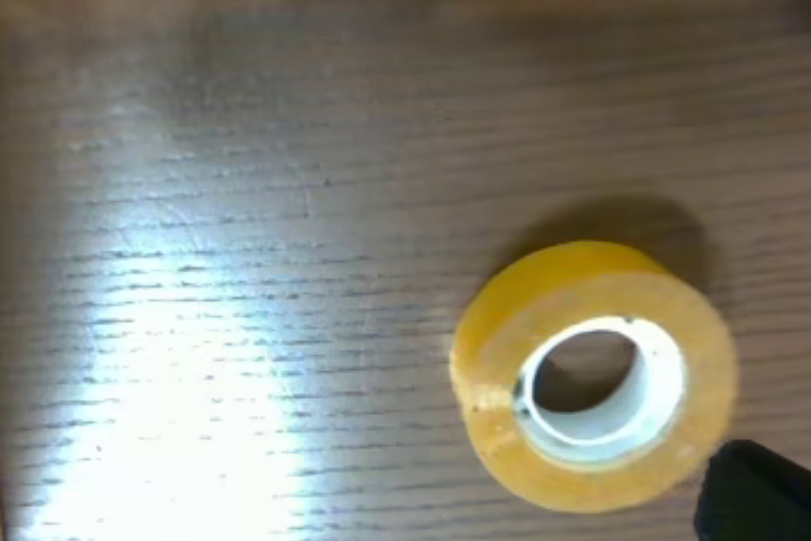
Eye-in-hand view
To slide the tape roll toward the centre of the photo, which side of it should you push on, right or left?
A: right B: left
=> A
To push the tape roll off the farther of the photo's left and right edges, which side of it do I poke, right or left?
A: right B: left
=> A
